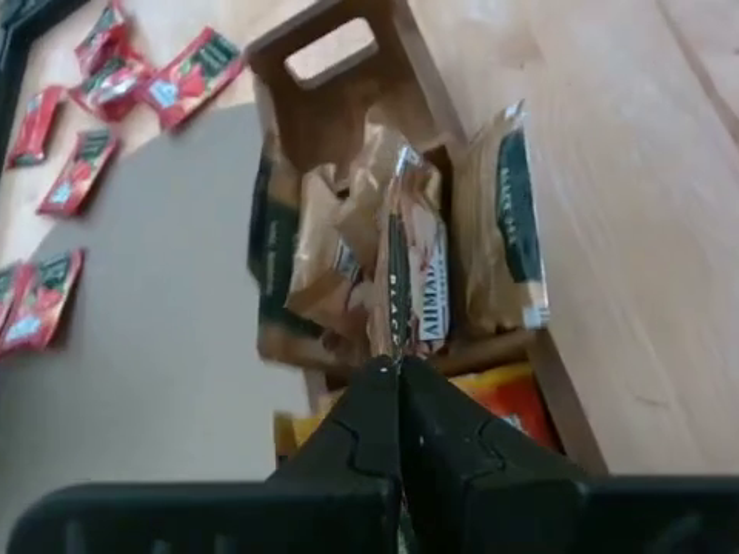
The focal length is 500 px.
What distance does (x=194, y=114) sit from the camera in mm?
333

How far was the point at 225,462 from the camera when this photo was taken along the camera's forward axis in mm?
228

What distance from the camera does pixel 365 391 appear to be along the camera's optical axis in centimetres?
8.5

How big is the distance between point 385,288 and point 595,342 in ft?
0.310

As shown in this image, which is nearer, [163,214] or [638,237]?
[638,237]

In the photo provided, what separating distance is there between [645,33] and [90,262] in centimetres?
33.8

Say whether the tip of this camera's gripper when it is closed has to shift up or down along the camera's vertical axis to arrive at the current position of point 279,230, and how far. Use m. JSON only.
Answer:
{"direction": "up", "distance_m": 0.035}

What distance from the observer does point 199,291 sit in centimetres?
27.4

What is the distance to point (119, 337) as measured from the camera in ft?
0.950

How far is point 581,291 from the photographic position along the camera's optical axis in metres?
0.189

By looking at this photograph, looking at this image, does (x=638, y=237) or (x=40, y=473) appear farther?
(x=40, y=473)

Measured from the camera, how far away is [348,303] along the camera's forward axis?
14.5 cm

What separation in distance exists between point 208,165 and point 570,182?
21.1 cm

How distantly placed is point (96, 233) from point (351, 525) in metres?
0.359

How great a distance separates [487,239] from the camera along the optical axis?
13.7 cm

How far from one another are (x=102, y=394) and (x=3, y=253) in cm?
19.7

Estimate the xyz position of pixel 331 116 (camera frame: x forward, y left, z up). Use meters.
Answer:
(0.234, 0.018, 0.075)

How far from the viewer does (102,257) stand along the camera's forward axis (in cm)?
32.3

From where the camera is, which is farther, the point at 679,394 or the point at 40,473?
the point at 40,473

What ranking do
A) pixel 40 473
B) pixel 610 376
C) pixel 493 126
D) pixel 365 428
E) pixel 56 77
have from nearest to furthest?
pixel 365 428
pixel 493 126
pixel 610 376
pixel 40 473
pixel 56 77

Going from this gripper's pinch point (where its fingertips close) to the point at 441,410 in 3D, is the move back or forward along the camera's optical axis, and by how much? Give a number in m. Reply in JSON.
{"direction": "back", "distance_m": 0.033}

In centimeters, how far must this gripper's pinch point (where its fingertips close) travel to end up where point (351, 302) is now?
3.9

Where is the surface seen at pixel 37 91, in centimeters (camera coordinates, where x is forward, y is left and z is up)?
(45.5, 31.6, 17.7)

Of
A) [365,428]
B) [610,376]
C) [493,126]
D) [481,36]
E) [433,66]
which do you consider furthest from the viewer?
[481,36]

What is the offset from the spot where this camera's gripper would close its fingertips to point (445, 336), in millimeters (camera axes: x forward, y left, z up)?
(35, -18, 3)

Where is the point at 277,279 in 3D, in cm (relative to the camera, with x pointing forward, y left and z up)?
(14.5, 2.7, -0.1)

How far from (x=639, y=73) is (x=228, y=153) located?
219 mm
